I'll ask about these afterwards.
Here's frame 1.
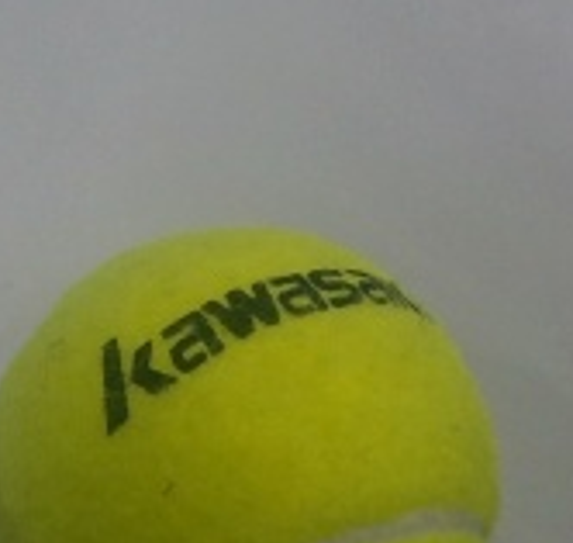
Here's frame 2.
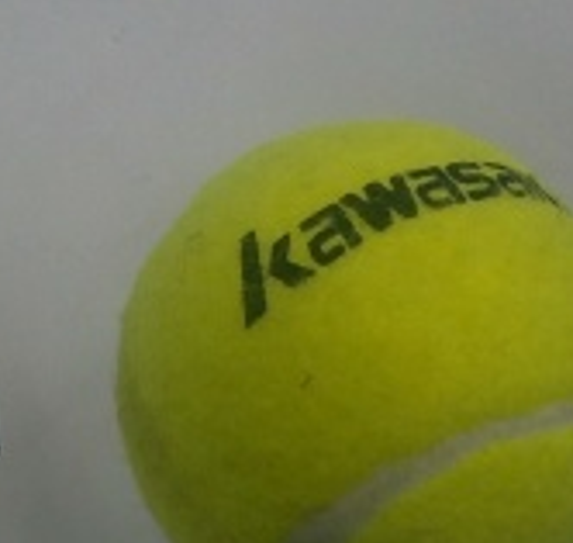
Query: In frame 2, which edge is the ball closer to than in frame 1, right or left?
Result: Right.
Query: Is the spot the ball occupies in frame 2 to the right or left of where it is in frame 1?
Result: Right.
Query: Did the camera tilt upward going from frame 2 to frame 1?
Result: Yes.
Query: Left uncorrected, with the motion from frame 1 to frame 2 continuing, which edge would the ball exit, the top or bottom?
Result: Top.
